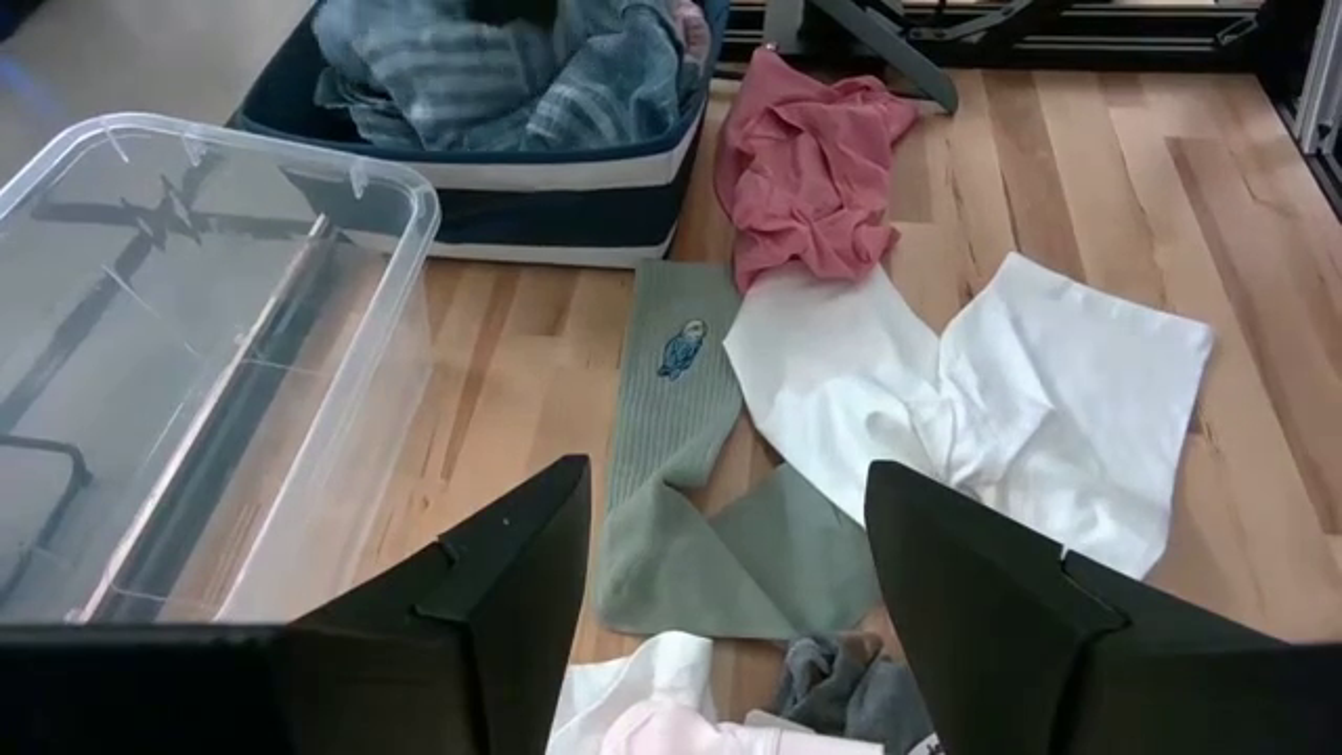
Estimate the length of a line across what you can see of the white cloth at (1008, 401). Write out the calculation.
Physical size ≈ 28.0 cm
Opposite edges: (724, 344), (1182, 437)
Apparent size = sqrt((1182 - 724)^2 + (437 - 344)^2) = 467 px
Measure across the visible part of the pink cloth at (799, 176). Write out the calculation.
Physical size ≈ 13.4 cm
Opposite edges: (716, 163), (886, 190)
Apparent size = sqrt((886 - 716)^2 + (190 - 163)^2) = 172 px
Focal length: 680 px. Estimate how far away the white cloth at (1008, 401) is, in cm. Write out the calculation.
Depth = focal length * physical size / apparent size = 680 * 28.0 / 467 = 40.8 cm
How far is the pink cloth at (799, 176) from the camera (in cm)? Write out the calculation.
Depth = focal length * physical size / apparent size = 680 * 13.4 / 172 = 53.0 cm
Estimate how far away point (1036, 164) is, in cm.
54.4
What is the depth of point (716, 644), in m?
0.352
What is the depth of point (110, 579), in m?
0.370
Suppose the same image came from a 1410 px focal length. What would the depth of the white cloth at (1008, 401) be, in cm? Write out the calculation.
Depth = focal length * physical size / apparent size = 1410 * 28.0 / 467 = 84.5 cm
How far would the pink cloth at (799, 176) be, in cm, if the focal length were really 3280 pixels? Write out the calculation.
Depth = focal length * physical size / apparent size = 3280 * 13.4 / 172 = 255.5 cm
